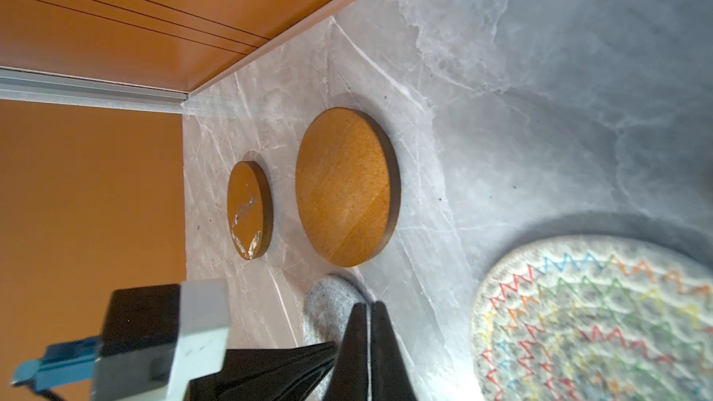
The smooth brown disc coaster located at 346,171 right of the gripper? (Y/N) N
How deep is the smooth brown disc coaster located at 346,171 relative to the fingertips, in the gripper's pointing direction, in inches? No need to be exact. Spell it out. four inches
